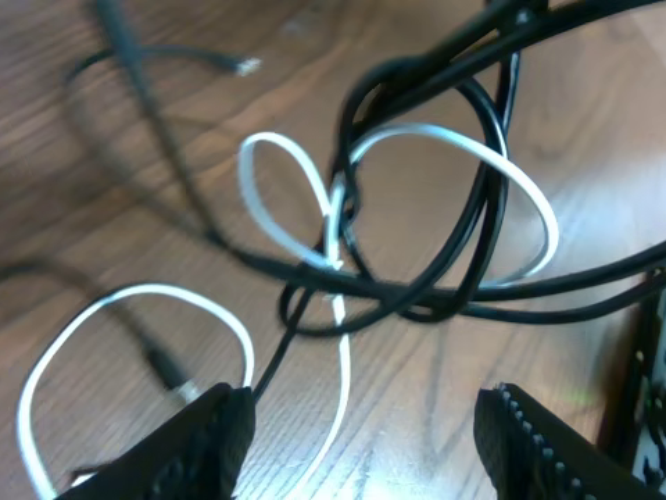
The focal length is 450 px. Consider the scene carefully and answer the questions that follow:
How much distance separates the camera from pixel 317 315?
11.29 inches

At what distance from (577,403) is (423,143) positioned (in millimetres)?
262

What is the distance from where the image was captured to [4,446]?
0.669 ft

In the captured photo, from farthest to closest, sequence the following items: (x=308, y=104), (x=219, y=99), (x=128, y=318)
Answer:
(x=308, y=104) → (x=219, y=99) → (x=128, y=318)

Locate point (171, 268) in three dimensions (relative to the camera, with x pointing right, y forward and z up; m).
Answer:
(-0.088, 0.255, -0.010)

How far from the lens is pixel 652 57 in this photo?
654 mm

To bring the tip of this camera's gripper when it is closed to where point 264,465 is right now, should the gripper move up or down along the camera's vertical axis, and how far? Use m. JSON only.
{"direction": "down", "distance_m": 0.084}

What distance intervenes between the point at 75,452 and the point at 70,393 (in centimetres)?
2.6

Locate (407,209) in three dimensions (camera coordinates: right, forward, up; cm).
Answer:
(5.8, 34.5, 3.1)

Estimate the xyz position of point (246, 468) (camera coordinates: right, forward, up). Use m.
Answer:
(-0.046, 0.244, -0.117)

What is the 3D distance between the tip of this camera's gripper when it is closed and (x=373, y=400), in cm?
20.5

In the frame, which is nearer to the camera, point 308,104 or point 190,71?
point 190,71

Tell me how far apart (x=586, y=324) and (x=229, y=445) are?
41.3cm

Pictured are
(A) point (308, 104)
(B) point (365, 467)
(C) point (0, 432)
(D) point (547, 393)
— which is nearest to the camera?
(C) point (0, 432)

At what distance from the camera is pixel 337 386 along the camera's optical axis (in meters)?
0.28

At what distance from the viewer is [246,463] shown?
0.24 m

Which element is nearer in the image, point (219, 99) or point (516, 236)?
point (219, 99)

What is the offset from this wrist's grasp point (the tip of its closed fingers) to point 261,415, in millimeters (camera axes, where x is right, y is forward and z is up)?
(-46, 160, -59)

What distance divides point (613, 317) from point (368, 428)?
0.30 meters

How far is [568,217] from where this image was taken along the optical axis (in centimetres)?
44.0

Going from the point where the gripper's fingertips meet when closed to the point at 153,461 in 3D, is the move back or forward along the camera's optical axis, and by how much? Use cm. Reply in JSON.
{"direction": "back", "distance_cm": 3.0}

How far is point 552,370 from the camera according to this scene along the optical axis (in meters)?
0.37

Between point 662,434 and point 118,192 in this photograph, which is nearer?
point 118,192

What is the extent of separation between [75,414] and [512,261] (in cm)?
33.0

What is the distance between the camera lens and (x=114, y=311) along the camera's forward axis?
0.24 metres

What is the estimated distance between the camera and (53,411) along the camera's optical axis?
0.21 m

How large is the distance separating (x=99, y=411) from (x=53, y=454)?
0.02 metres
